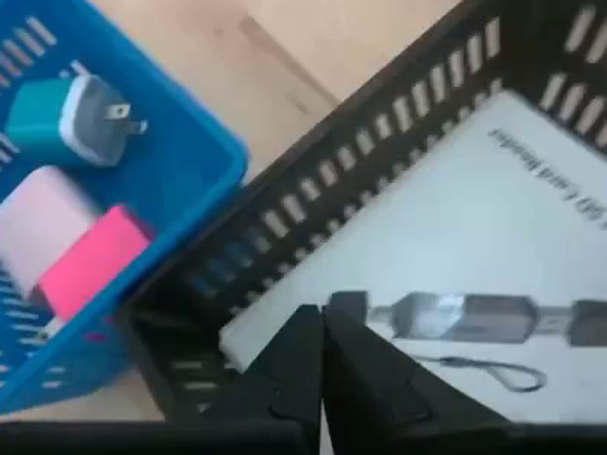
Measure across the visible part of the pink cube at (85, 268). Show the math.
Real size ~ 4.0 cm
Opposite edges: (49, 303), (135, 222)
Size in pixels = sqrt((135 - 49)**2 + (303 - 222)**2) = 118 px
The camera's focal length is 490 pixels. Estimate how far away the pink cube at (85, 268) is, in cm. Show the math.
Depth = focal length * real size / size in pixels = 490 * 4.0 / 118 = 16.6 cm
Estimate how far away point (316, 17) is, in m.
0.222
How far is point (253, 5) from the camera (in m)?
0.238
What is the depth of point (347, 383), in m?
0.079
